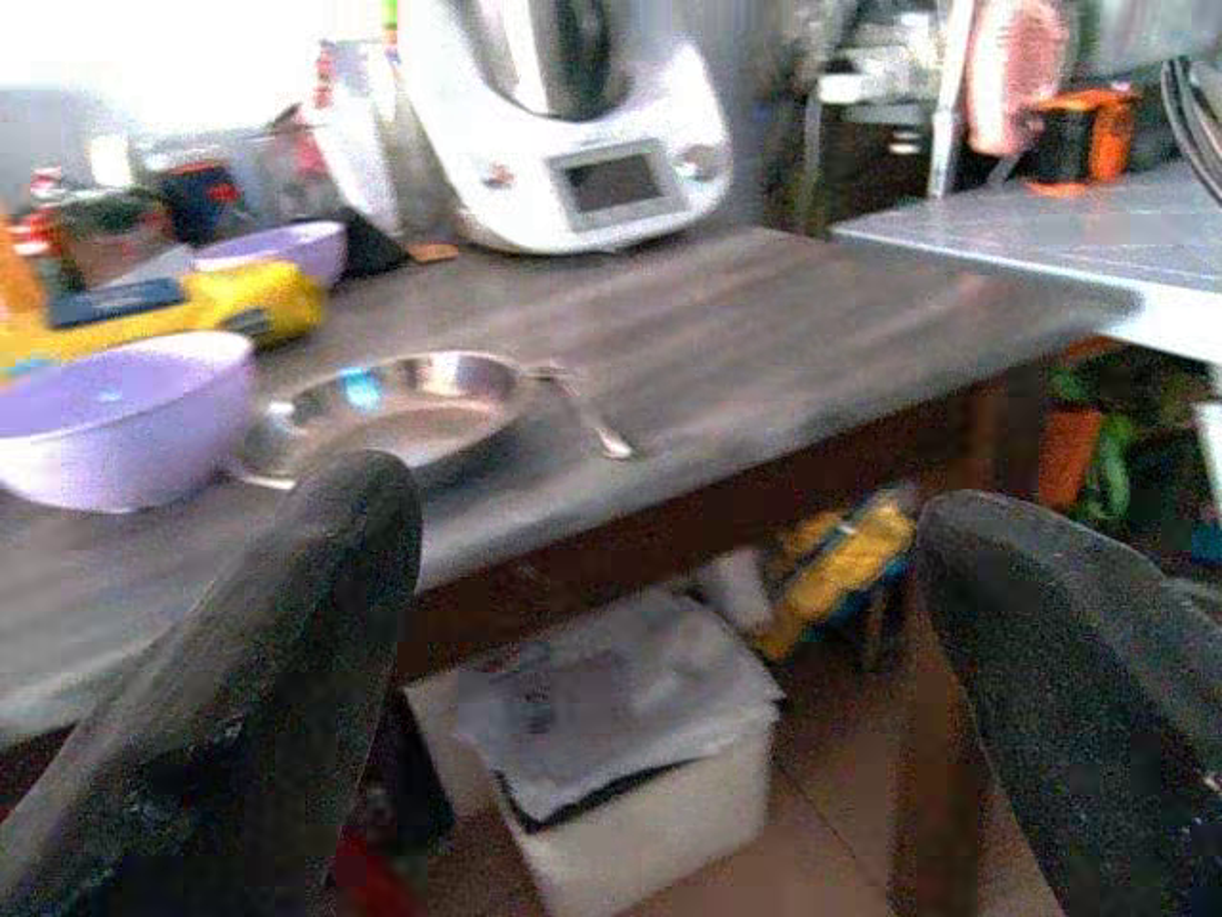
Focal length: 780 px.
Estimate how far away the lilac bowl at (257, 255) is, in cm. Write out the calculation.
Actual span ≈ 14.3 cm
Opposite edges: (195, 255), (344, 255)
Span in pixels = 344 - 195 = 149 px
Depth = focal length * actual span / span in pixels = 780 * 14.3 / 149 = 74.9 cm
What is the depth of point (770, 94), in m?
0.978
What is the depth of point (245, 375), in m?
0.417
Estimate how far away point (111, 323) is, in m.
0.561
